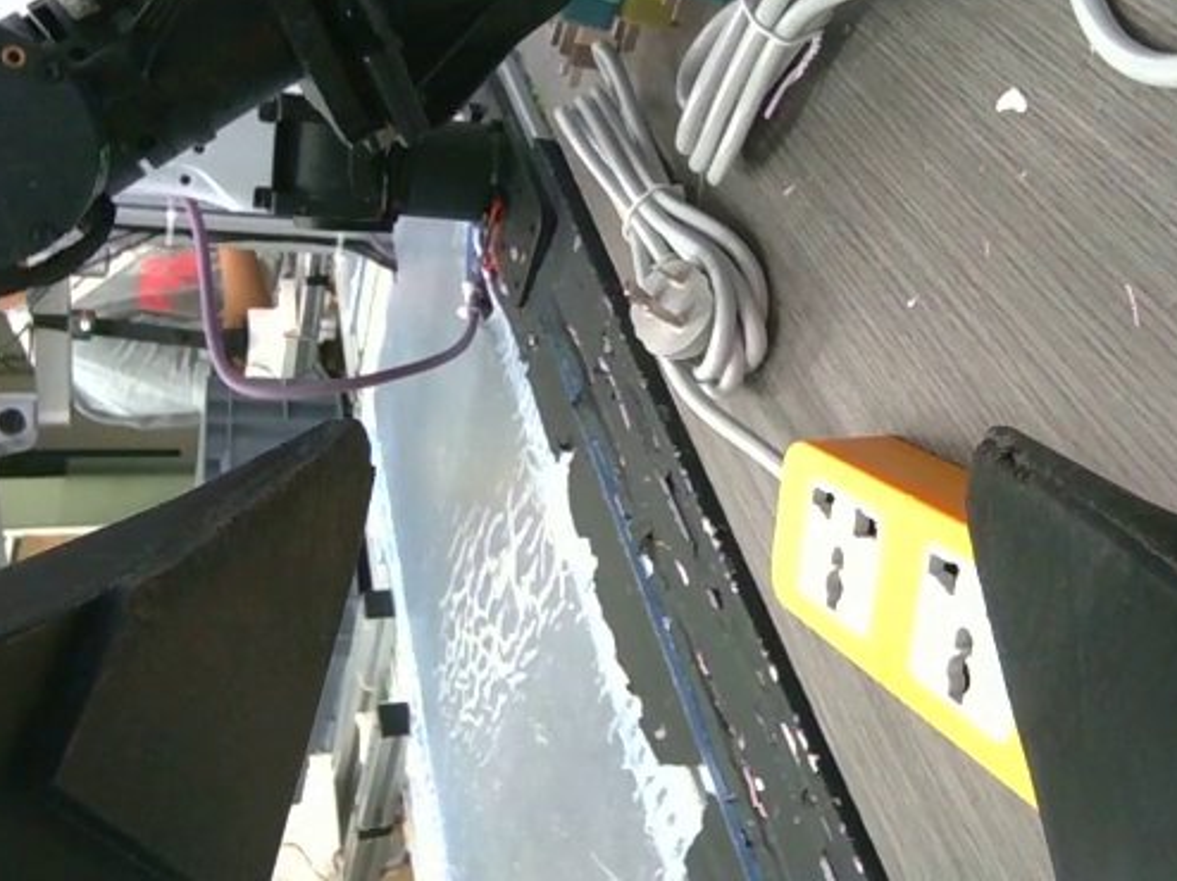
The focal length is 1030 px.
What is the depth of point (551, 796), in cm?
54.0
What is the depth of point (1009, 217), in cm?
26.0
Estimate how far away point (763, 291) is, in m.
0.362
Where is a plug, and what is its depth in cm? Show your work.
Position in the image: (675, 291)
Endpoints: (671, 258), (671, 360)
Apparent span = 360 - 258 = 102 px
Physical span ≈ 3.6 cm
Distance = focal length * physical span / apparent span = 1030 * 3.6 / 102 = 36.4 cm
